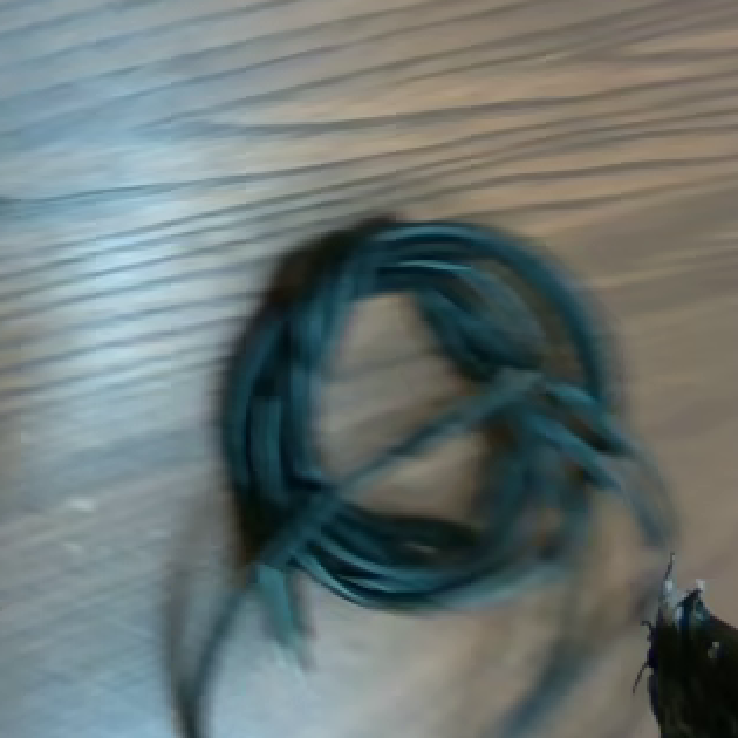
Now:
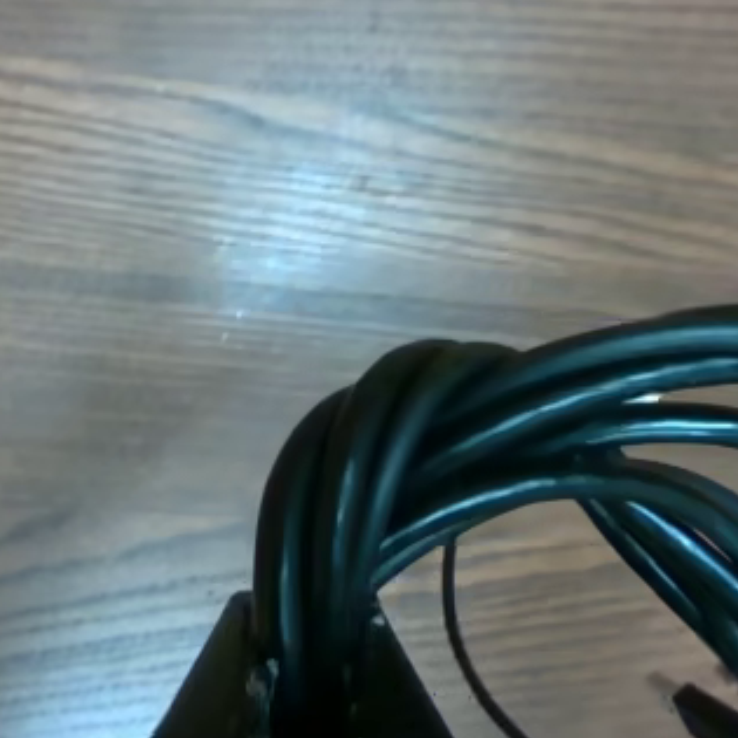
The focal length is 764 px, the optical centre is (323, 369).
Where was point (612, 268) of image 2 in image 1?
[550, 237]
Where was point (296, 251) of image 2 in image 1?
[134, 377]
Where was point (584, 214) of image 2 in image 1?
[497, 180]
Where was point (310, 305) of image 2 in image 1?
[183, 445]
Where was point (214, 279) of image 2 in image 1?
[25, 468]
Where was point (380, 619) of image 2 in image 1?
on the gripper
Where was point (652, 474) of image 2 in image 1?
on the gripper
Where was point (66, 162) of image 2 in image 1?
out of view
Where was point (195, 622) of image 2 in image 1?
out of view
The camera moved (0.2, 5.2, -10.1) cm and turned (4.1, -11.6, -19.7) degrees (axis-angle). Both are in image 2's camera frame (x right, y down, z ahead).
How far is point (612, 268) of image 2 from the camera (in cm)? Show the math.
Same point in image 1: (550, 237)
Lens distortion: small
Corrected for the turn = (550, 237) rotated by (-4.1, 11.6, 19.7) degrees = (752, 401)
Parallax in x = 752 - 612 = 140 px
Pixels from centre = 752 - 323 = 429 px
Depth = (focal length · move right - pixels from centre · move ahead) / parallax = (764 · 0.2 - 429 · (-10.1)) / 140 = (152.8 - (-4332.9)) / 140 = 4485.7 / 140 = 32.0 cm
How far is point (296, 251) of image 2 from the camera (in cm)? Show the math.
Same point in image 1: (134, 377)
Lens distortion: small
Corrected for the turn = (134, 377) rotated by (-4.1, 11.6, 19.7) degrees = (288, 393)
Parallax in y = 393 - 251 = 142 px
Pixels from centre = 393 - 369 = 24 px
Depth = (focal length · move down - pixels from centre · move ahead) / parallax = (764 · 5.2 - 24 · (-10.1)) / 142 = (3972.8 - (-242.4)) / 142 = 4215.2 / 142 = 29.7 cm
